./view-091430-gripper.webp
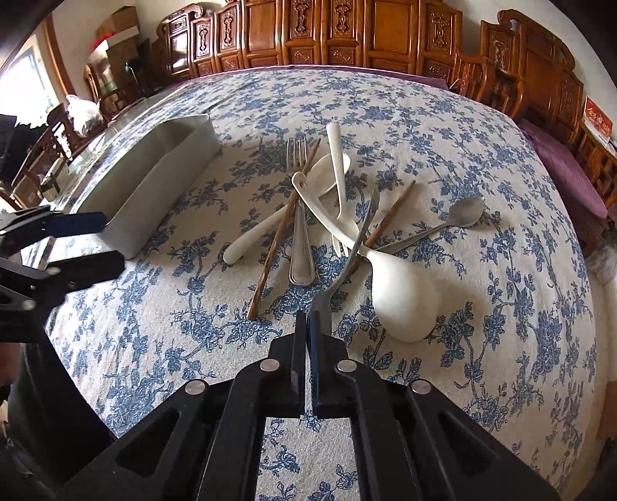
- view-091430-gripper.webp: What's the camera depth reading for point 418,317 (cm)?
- ~13.8 centimetres
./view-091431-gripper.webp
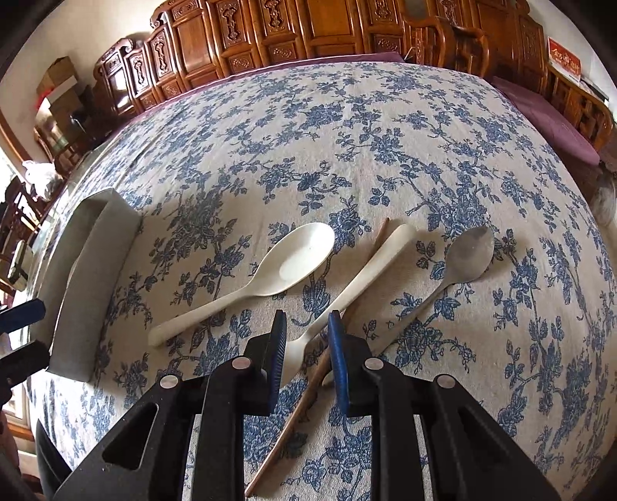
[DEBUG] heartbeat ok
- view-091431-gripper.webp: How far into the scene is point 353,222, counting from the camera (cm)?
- ~16.7 centimetres
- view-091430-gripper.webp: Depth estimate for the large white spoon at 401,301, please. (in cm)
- ~14.0 centimetres
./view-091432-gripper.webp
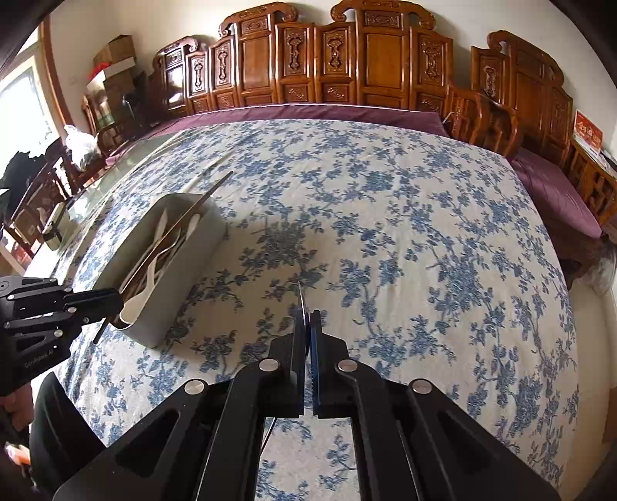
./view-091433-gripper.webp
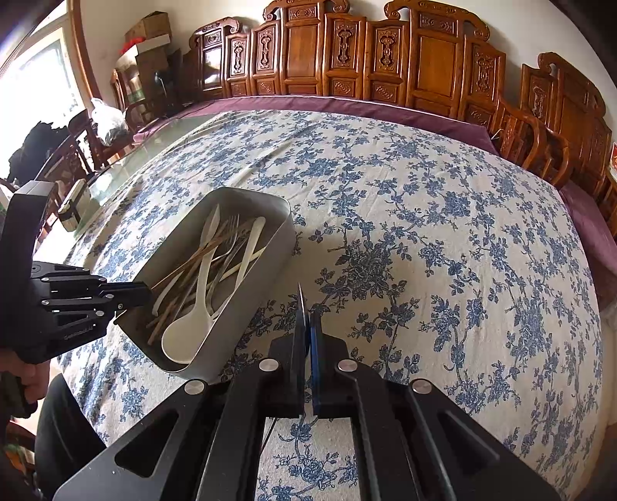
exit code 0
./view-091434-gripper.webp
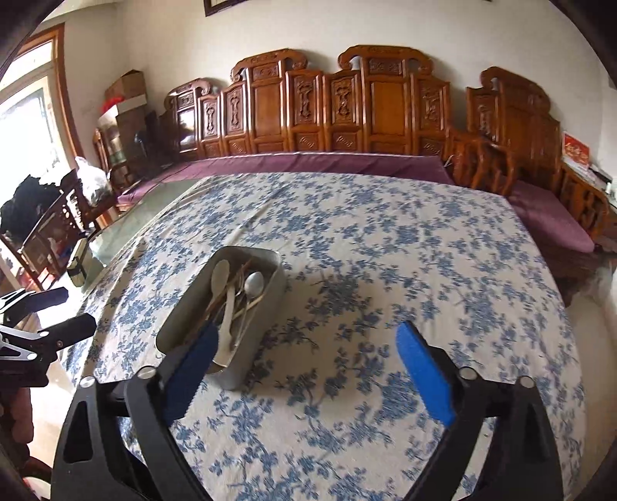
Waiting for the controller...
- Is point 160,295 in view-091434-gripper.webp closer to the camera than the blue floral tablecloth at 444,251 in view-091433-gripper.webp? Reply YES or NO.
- NO
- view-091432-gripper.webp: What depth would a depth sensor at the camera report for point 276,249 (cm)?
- ~29.6 centimetres
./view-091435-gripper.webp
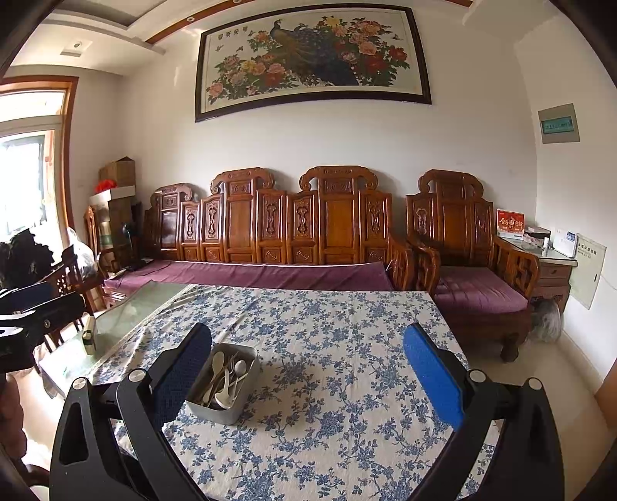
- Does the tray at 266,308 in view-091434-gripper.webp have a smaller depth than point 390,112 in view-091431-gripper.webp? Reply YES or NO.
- NO
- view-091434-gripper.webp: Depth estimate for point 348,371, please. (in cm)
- ~26.2 centimetres
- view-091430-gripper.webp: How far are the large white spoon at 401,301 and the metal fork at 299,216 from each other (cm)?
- ~11.4 centimetres
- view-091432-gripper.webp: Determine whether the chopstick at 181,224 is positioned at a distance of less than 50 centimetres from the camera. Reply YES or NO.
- YES
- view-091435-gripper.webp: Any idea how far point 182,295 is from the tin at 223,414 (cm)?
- ~70.7 centimetres
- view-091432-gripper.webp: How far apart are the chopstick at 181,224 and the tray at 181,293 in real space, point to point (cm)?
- ~11.2 centimetres
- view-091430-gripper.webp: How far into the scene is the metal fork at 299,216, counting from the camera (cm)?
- ~20.7 centimetres
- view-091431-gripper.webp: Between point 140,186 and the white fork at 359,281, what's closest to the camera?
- The white fork at 359,281
